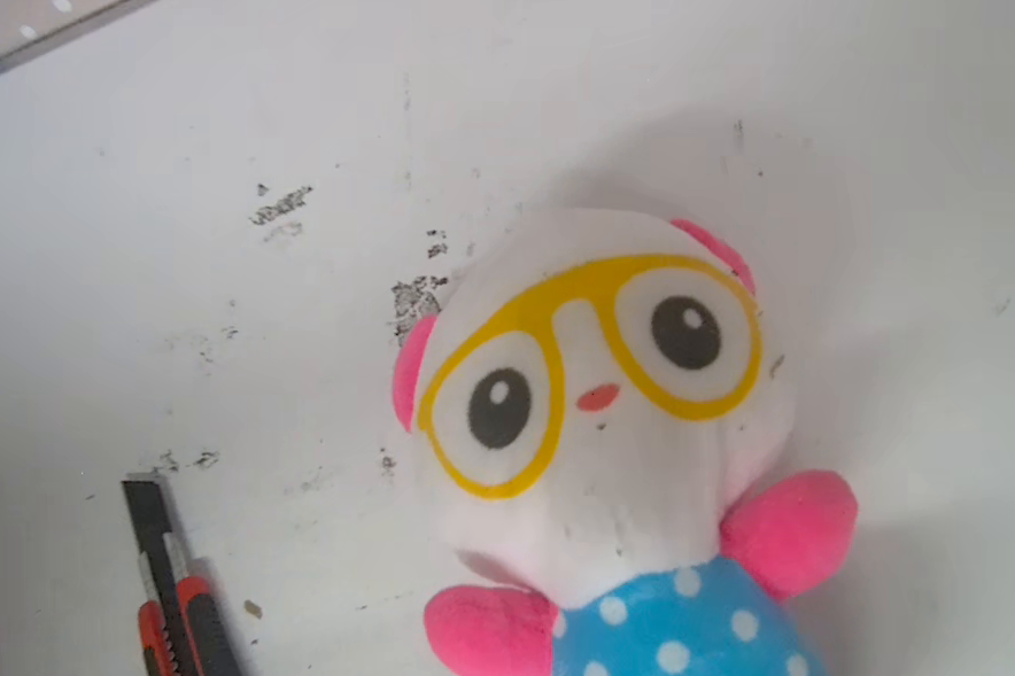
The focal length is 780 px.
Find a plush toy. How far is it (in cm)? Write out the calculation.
Position in the image: (642, 567)
Edge pixels: (439, 658), (855, 503)
Size in the image = √((855 - 439)² + (658 - 503)²) = 444 px
Physical size ≈ 12.3 cm
Distance = focal length × physical size / size in the image = 780 × 12.3 / 444 = 21.6 cm
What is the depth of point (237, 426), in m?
0.335
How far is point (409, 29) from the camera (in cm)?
36.5
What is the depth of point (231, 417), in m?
0.337
